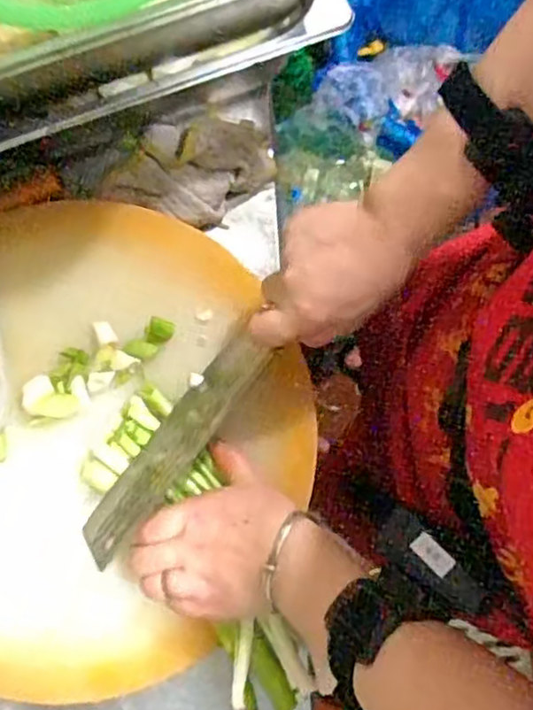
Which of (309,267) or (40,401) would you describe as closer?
(309,267)

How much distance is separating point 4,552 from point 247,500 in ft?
0.605

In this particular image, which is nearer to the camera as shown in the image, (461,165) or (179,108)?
(461,165)

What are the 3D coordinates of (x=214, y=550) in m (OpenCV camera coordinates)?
(-0.034, 0.125, 0.450)

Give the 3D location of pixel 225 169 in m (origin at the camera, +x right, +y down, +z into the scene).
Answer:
(-0.035, -0.154, 0.554)

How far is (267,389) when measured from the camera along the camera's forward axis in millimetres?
519

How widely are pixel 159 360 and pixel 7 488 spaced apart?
14.6cm

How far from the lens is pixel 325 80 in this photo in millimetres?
1027

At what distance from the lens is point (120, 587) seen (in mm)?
514

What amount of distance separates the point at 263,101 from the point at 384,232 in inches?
10.17

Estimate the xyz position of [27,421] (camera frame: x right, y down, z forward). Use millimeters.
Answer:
(-180, 49, 511)

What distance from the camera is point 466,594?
37.5 centimetres

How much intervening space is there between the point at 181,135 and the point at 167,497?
0.941 feet

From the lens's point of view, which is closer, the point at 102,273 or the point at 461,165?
the point at 461,165

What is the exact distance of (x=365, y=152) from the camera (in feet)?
3.537

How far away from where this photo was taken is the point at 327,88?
1032 millimetres

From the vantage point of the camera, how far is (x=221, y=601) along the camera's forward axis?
451 millimetres

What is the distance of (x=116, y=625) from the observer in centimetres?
50.4

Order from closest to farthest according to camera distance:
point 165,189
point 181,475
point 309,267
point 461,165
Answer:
point 461,165, point 309,267, point 181,475, point 165,189

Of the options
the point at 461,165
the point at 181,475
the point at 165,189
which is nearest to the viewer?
the point at 461,165

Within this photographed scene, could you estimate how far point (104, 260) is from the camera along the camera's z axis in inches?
20.83

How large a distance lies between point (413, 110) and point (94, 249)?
2.928ft

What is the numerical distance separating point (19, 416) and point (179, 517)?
0.149 metres
